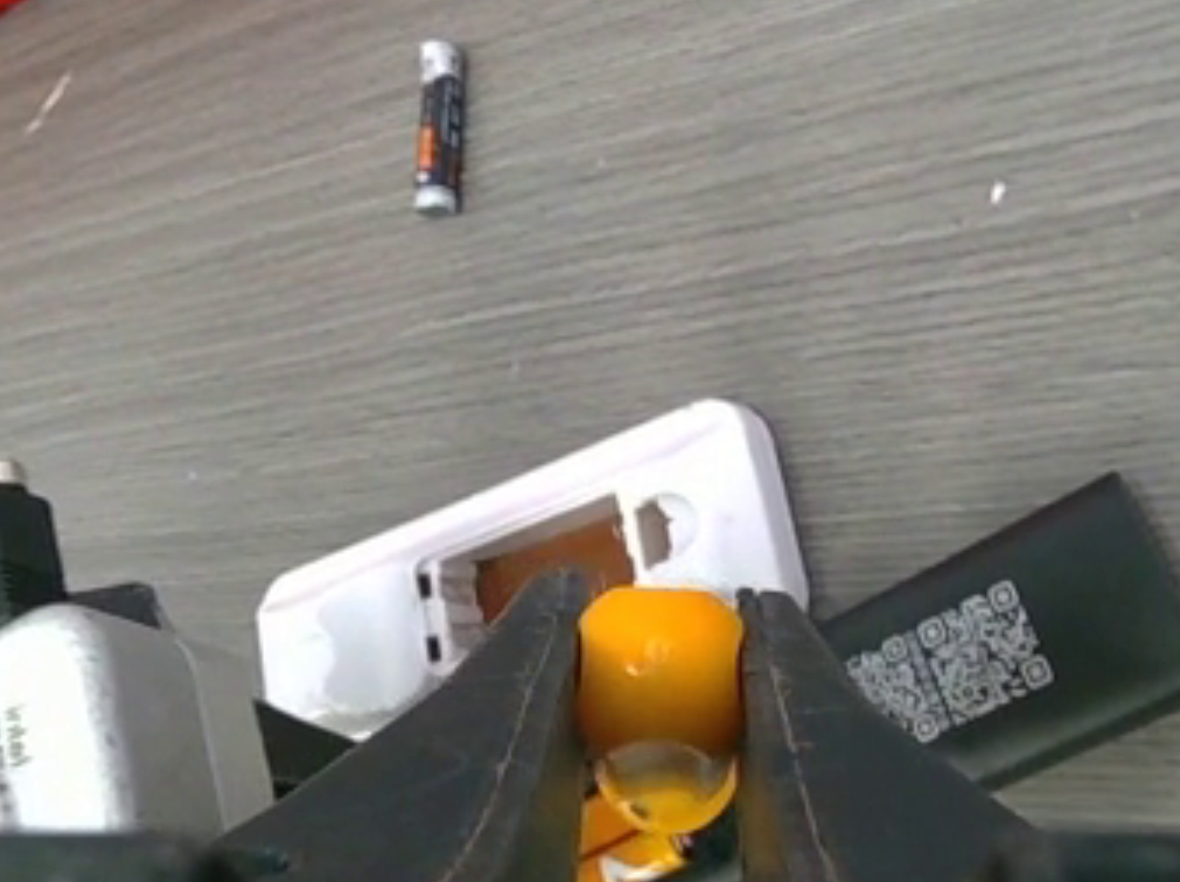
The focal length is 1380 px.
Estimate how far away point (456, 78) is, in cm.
32.4
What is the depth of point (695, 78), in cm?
29.5
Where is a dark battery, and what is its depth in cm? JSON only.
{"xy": [442, 64], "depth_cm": 32.3}
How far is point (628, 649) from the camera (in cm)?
12.2
